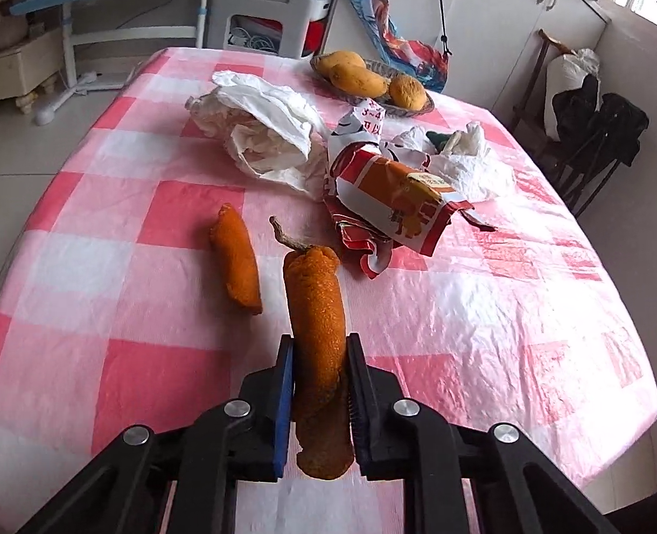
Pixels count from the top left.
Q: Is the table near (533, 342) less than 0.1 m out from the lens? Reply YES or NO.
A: NO
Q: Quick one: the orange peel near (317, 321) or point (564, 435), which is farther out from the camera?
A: point (564, 435)
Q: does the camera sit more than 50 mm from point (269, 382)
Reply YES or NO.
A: YES
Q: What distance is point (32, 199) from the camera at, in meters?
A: 0.600
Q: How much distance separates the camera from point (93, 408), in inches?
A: 3.8
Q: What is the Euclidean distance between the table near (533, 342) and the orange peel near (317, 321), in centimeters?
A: 15.4
